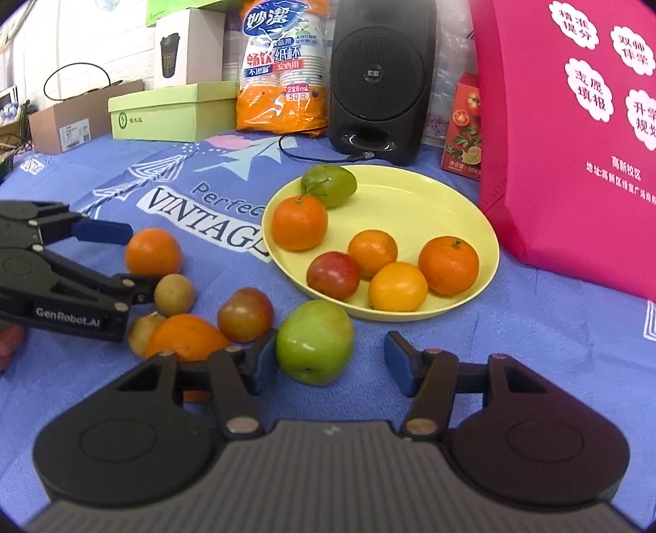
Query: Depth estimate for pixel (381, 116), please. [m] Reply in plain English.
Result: Estimated at 0.326 meters.
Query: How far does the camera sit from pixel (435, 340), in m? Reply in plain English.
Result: The depth is 0.165 meters.
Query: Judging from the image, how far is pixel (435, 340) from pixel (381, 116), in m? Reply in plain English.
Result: Roughly 0.270 meters.
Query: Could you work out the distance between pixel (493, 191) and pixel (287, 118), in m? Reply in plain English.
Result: ~0.306 meters
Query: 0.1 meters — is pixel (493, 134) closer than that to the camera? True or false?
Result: false
